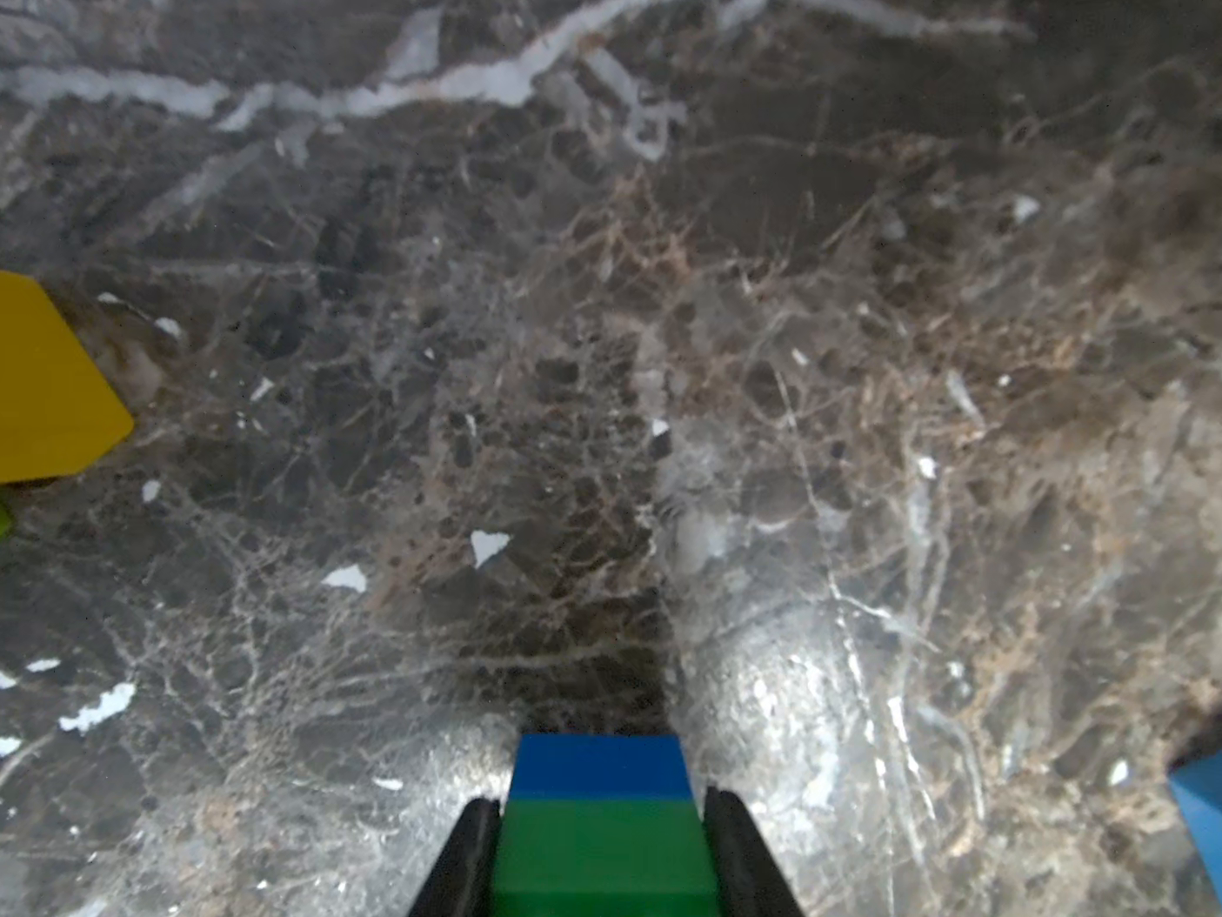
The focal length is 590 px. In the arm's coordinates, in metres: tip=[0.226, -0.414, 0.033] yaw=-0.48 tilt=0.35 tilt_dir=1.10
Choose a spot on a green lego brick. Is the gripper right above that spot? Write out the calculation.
Green lego brick: at (606, 890)
Where the gripper would land: (589, 819)
Gap right in the image ≈ 0.002 m
Gap up in the image ≈ 0.008 m (as if seen from straight overhead; perspective puts the point's pixel below the landing spot)
Image right, in the arm's axes = (cos(yaw), sin(yaw)) = (cos(-0.48), sin(-0.48)) = (0.887, -0.462)
Image up, in the arm's axes = (-sin(yaw), cos(yaw)) = (0.462, 0.887)
Move = gap right × image right + gap up × image up = 0.002 × (0.887, -0.462) + 0.008 × (0.462, 0.887) = (0.005, 0.006) m
New position = tip + move = (0.226, -0.414) + (0.005, 0.006) = (0.231, -0.408) m
Length of the move = √(0.005² + 0.006²) = 0.008 m
Lined up (within 0.02 m)? 0.008 < 0.02, so yes
